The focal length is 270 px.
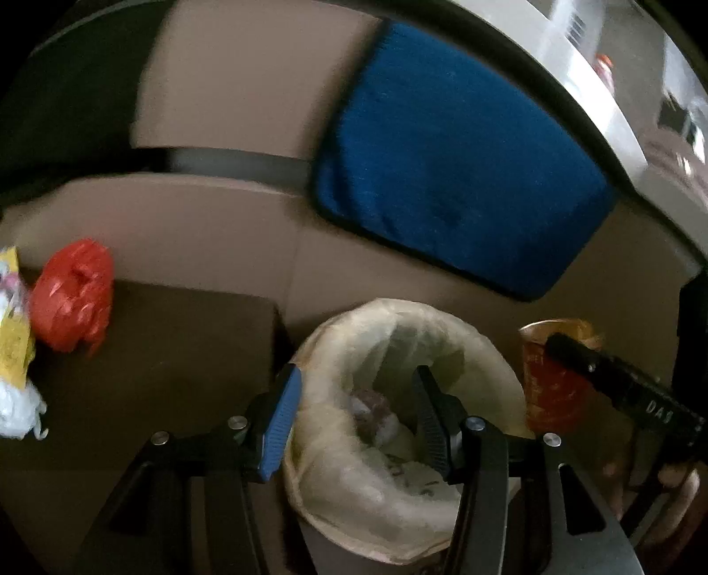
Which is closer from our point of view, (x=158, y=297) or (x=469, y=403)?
(x=158, y=297)

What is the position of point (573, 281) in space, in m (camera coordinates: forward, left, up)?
(0.332, -0.350, 0.028)

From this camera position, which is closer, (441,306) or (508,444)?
(508,444)

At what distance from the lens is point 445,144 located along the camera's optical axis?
180 mm

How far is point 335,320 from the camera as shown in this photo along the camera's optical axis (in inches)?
9.67

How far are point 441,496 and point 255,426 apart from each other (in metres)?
0.150

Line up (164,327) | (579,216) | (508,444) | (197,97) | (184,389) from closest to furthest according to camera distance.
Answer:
(508,444) → (197,97) → (184,389) → (164,327) → (579,216)

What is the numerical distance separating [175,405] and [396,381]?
0.840 ft

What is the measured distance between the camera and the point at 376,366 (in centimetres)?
30.7

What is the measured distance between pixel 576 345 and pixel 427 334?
0.180 meters

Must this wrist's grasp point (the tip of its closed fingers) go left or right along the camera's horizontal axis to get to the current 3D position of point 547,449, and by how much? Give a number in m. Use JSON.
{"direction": "right", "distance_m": 0.059}

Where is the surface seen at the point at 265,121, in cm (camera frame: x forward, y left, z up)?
(15.6, 6.4, 12.6)

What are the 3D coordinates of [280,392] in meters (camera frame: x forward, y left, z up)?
(0.095, 0.028, -0.035)

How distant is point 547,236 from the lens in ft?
0.848

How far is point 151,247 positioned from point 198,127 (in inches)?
4.86

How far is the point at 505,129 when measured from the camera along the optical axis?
171mm

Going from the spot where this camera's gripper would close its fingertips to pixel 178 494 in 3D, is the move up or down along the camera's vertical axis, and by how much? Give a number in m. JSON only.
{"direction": "down", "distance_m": 0.016}

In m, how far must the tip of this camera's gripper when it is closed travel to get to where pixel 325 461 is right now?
0.072

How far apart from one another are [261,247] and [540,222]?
0.961 feet

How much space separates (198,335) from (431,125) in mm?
255

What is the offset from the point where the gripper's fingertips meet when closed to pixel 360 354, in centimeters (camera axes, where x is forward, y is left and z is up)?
(11.9, -0.6, -1.6)

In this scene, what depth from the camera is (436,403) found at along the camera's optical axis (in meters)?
0.089

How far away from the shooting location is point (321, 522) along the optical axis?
0.138m

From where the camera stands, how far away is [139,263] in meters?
0.208

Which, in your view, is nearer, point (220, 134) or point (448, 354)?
point (220, 134)

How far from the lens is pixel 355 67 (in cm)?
13.4

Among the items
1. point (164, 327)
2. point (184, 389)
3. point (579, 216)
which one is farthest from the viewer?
point (579, 216)
